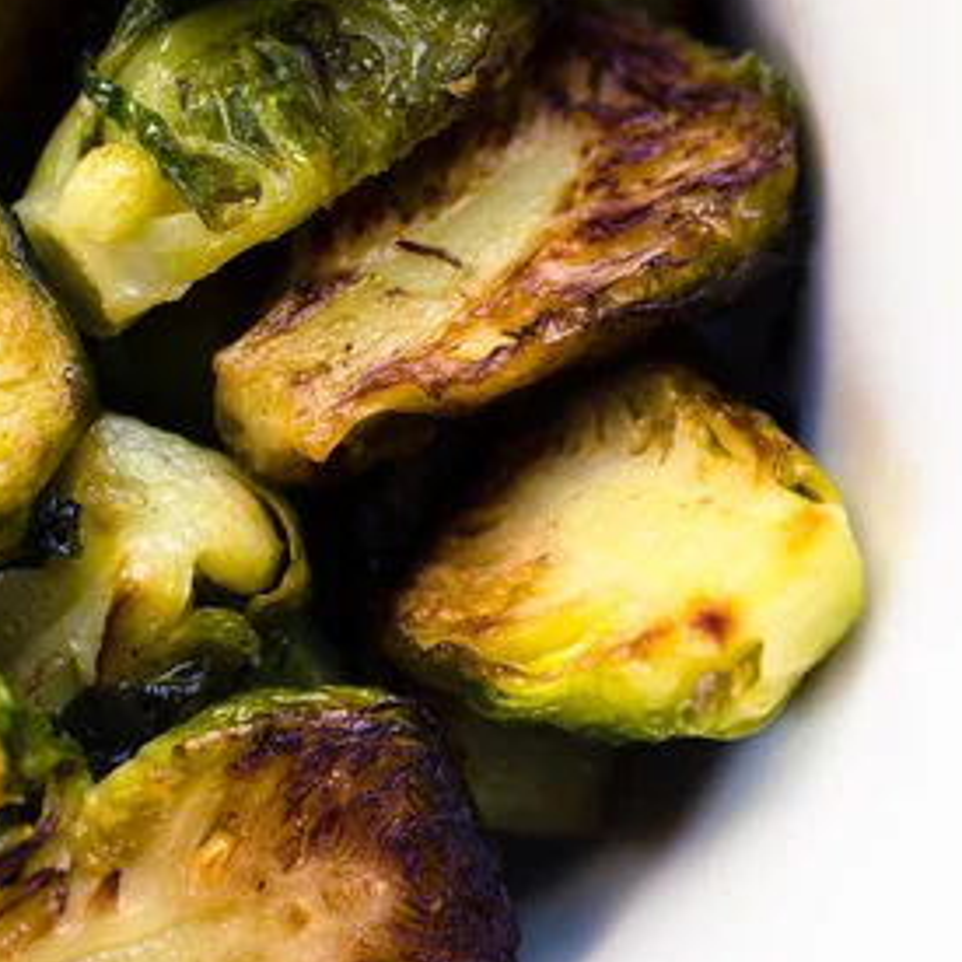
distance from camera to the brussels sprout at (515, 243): 21 centimeters
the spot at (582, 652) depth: 21 centimeters
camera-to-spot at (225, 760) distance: 20 centimeters
